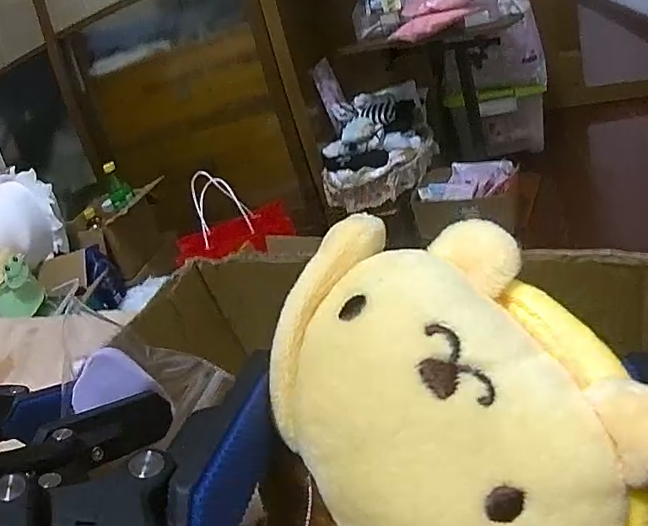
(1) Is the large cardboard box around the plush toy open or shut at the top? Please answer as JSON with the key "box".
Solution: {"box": "open"}
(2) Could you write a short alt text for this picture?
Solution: A pale yellow plush toy sits tilted in front of a robot gripper in a cluttered room with boxes and a basket.
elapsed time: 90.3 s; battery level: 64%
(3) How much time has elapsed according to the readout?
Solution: The elapsed time is 90.3 s.
(4) farther from camera: the surface at (362, 32) or the surface at (421, 62)?
Solution: Farther: the surface at (421, 62)
(5) distance from the surface at (362, 32) to the yellow dog-faced plush at (477, 421)?
Solution: ~125 cm
(6) the depth at the surface at (364, 378)?
Solution: Around 9 cm.
(7) Which one is less deep in the scene, the yellow dog-faced plush at (477, 421) or the surface at (278, 61)?
Solution: Pretty sure it's the yellow dog-faced plush at (477, 421).
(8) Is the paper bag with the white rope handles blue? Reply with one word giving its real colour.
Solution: Red
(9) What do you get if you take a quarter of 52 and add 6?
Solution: Nineteen (13 plus 6)
